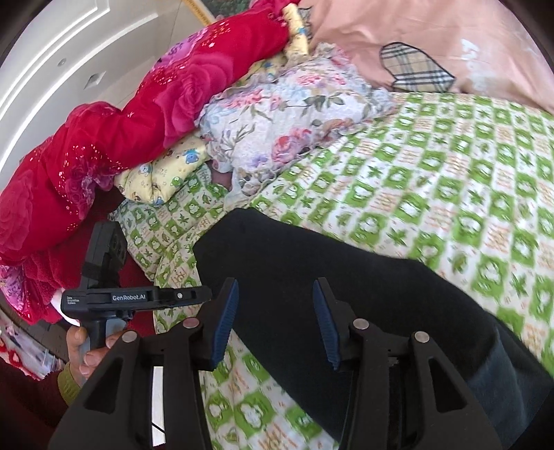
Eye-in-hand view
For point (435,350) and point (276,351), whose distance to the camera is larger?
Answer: point (276,351)
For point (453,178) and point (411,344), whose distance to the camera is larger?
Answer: point (453,178)
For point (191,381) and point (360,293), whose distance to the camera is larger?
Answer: point (360,293)
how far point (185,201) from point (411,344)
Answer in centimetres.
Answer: 49.9 cm
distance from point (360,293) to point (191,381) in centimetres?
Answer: 16.0 cm
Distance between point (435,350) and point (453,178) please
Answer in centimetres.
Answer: 25.5 cm
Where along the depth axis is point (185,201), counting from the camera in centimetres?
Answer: 47.1 cm
